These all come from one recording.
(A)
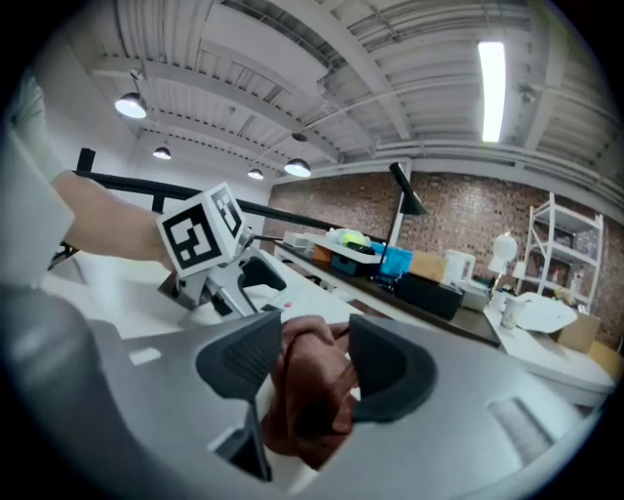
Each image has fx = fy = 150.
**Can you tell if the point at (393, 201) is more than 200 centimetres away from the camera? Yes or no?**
yes

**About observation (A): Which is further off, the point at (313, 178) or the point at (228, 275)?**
the point at (313, 178)

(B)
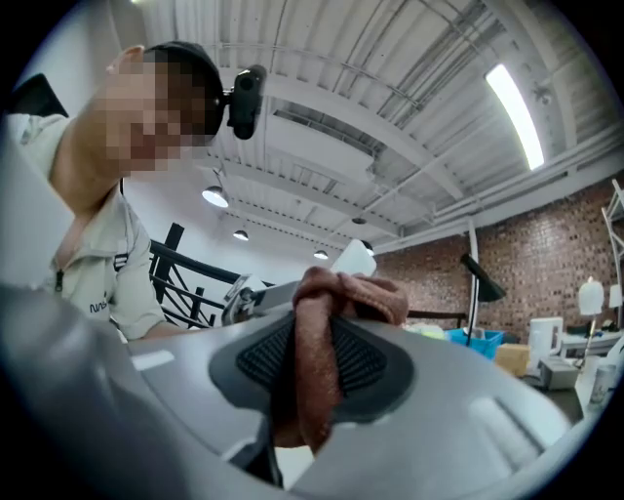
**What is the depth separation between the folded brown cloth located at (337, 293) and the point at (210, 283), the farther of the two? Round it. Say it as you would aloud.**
four hundred nine centimetres

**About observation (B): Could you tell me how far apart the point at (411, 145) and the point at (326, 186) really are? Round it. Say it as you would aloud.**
one hundred seventy-nine centimetres

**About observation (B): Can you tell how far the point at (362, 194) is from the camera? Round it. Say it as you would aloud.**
two hundred eighty-nine centimetres

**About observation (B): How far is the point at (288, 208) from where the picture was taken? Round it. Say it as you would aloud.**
four hundred thirty centimetres

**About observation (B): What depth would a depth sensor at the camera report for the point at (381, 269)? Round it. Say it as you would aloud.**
three hundred ninety-one centimetres

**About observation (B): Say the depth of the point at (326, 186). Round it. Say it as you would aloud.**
two hundred ninety-two centimetres

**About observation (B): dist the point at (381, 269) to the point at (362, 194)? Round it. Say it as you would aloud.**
two hundred twenty centimetres

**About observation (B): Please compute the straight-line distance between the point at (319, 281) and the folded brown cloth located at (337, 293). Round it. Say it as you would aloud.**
two centimetres

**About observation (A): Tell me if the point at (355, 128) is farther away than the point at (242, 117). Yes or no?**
no

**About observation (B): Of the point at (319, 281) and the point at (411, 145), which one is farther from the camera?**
the point at (411, 145)

